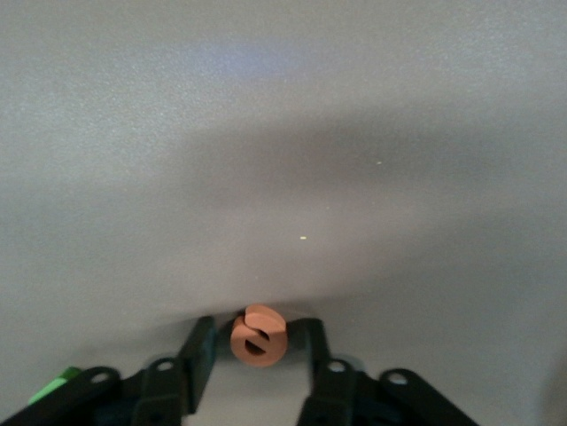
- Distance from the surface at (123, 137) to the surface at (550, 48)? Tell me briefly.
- Roughly 16.9 centimetres.
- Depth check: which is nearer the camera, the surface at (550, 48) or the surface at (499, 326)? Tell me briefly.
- It looks like the surface at (550, 48) is nearer.
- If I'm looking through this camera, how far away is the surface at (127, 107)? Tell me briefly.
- That's 13.4 centimetres.
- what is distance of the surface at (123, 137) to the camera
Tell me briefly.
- Roughly 13.6 centimetres from the viewpoint.
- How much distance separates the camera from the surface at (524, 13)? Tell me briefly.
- 12.7 centimetres from the camera.
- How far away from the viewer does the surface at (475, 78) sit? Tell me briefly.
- It's about 13.2 centimetres away.
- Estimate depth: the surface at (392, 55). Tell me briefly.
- 13.0 centimetres or so.
